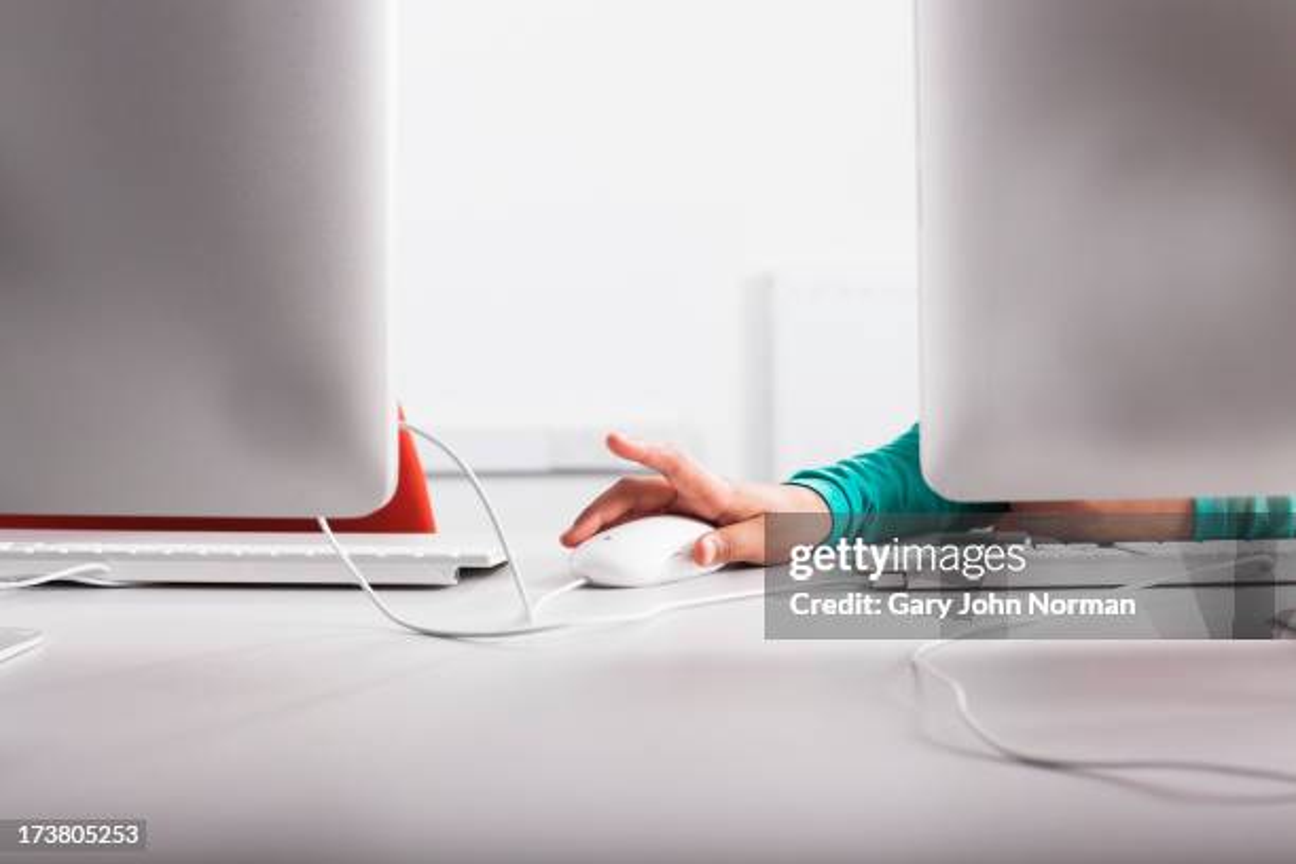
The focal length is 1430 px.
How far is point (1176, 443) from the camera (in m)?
0.568
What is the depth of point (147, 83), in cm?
60.1
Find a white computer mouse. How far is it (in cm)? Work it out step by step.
Position in the image: (642, 553)
Opposite edges: (572, 566), (712, 530)
Apparent size = √((712 − 572)² + (566 − 530)²) = 145 px
True size ≈ 7.8 cm
Distance from the camera = focal length × true size ÷ apparent size = 1430 × 7.8 ÷ 145 = 76.9 cm
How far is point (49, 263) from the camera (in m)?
0.608
